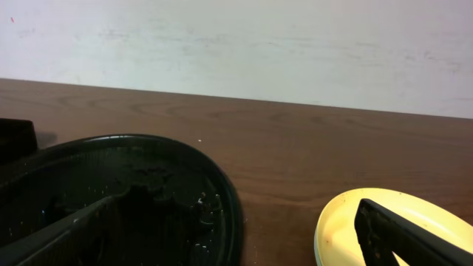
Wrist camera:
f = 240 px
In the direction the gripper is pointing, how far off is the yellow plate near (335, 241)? Approx. 11.9 cm.
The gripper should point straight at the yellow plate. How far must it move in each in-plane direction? Just 11.2 cm right and 14.8 cm down.
